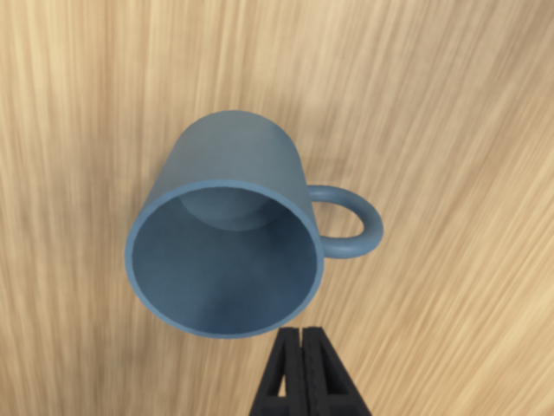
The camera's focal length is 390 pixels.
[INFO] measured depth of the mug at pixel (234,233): 26.1 centimeters
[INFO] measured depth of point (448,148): 24.6 centimeters
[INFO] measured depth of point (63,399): 34.5 centimeters
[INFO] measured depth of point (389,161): 24.8 centimeters
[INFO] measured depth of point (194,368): 33.4 centimeters
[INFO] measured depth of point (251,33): 20.8 centimeters
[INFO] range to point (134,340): 31.4 centimeters
